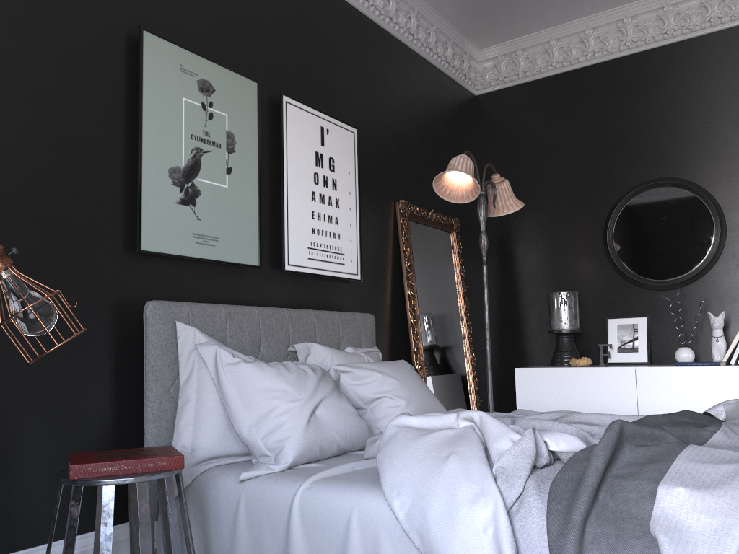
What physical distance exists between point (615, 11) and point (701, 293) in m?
2.49

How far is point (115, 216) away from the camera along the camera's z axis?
2.87 metres

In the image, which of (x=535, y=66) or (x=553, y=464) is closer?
(x=553, y=464)

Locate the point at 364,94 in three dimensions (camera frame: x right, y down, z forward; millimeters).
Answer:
(-39, -1418, 4636)

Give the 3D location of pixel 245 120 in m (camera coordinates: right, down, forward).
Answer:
(-0.69, -0.93, 3.53)

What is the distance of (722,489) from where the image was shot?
63.3 inches

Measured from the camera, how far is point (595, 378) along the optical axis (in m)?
4.83

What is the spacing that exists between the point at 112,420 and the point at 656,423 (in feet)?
7.50

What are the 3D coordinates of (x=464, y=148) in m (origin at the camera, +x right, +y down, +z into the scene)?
(0.89, -1.32, 5.98)

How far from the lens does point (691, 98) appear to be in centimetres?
518

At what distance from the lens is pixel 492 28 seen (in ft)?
18.9

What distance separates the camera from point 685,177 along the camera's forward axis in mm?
5167

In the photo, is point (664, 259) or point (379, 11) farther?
point (664, 259)

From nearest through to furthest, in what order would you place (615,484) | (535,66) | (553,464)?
(615,484) → (553,464) → (535,66)

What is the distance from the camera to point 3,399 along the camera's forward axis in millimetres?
2415

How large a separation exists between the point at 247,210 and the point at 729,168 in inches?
151

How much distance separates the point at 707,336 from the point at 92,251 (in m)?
4.48

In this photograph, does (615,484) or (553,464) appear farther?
(553,464)

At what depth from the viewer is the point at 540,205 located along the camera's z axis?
5.84m

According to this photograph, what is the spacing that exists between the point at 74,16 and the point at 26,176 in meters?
0.77

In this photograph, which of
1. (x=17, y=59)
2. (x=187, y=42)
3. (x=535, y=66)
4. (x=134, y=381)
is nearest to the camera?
(x=17, y=59)

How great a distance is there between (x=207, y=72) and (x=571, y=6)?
11.6 ft

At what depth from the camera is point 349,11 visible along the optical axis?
179 inches
